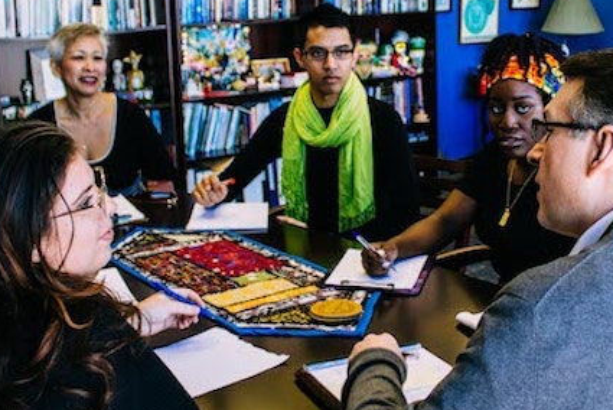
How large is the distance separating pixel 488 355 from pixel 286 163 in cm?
239

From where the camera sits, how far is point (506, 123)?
274cm

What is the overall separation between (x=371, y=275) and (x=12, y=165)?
3.86ft

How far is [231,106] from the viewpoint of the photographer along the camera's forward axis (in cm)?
541

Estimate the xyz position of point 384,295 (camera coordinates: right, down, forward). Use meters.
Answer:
(0.18, 0.21, 2.40)

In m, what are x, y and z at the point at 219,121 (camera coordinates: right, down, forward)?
(-0.46, -0.44, 5.37)

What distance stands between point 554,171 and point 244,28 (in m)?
4.13

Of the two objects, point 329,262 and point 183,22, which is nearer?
point 329,262

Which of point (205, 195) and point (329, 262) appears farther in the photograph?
point (205, 195)

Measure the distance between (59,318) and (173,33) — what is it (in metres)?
3.69

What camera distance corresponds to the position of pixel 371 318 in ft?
7.36

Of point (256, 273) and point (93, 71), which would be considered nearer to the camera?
point (256, 273)

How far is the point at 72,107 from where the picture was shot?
13.0ft

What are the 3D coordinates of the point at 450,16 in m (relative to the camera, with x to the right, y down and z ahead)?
(0.96, -1.26, 6.67)

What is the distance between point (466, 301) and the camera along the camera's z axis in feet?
7.63

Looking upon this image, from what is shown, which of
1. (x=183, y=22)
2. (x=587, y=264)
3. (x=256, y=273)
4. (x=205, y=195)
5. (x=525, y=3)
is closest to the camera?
(x=587, y=264)

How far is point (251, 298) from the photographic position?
7.90ft

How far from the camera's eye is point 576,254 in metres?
1.32

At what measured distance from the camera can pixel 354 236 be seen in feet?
9.69

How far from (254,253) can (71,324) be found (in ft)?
4.40

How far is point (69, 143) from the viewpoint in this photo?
1582mm

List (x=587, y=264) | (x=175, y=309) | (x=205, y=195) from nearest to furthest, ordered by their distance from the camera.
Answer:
(x=587, y=264) → (x=175, y=309) → (x=205, y=195)

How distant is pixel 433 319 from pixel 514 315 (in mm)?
980
